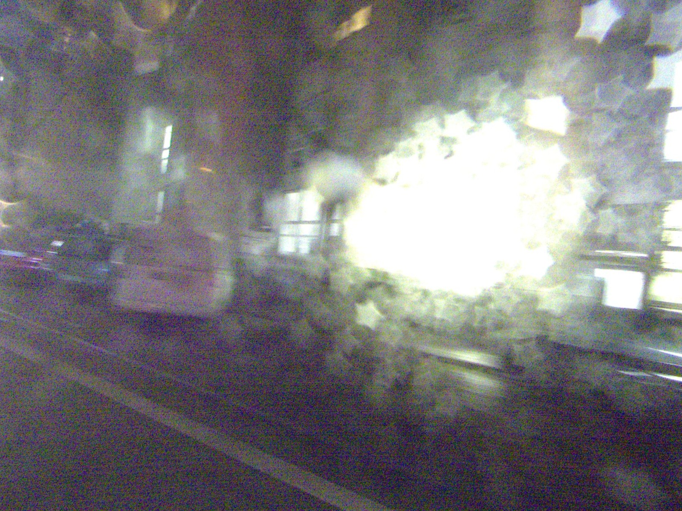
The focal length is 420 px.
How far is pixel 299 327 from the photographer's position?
21.2 feet

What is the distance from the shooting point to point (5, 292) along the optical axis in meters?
9.18

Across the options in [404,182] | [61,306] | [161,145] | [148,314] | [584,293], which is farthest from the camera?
[161,145]

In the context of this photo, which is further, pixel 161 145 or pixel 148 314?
pixel 161 145

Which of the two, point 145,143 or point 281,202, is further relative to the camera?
point 145,143

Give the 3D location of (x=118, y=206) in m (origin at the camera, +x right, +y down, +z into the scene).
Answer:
(-14.42, -3.03, 27.12)

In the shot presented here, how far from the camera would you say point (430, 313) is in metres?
10.7

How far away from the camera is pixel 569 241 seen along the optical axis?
12488mm

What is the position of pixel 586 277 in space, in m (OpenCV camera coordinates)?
(7.83, 0.69, 13.55)

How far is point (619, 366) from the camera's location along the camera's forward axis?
3942mm

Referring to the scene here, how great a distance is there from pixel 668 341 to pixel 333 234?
16.5ft

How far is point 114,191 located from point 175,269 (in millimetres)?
30866

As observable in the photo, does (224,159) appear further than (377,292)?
Yes

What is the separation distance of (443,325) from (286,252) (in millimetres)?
10248

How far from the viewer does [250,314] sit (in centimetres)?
999

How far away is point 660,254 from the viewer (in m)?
9.61

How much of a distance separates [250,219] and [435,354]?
14443mm

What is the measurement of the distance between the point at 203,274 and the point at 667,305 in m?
12.0

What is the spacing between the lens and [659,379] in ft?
11.8

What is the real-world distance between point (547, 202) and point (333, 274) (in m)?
7.39

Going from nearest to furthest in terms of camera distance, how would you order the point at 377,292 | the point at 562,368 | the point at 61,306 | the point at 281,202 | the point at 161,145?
the point at 562,368, the point at 61,306, the point at 377,292, the point at 281,202, the point at 161,145

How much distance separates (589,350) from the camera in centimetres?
436

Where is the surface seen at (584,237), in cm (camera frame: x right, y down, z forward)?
(741, -51, 1297)
